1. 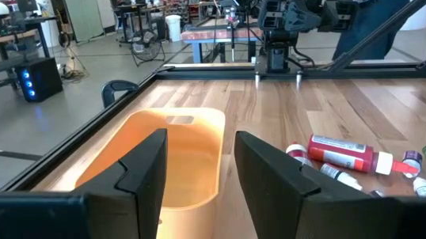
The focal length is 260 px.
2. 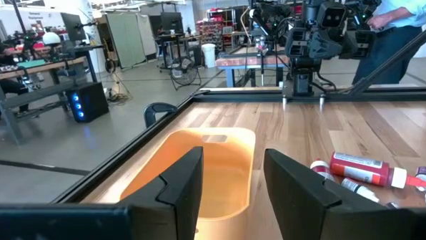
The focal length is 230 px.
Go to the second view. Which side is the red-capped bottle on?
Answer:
right
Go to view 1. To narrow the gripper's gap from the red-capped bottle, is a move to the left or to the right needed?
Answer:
right
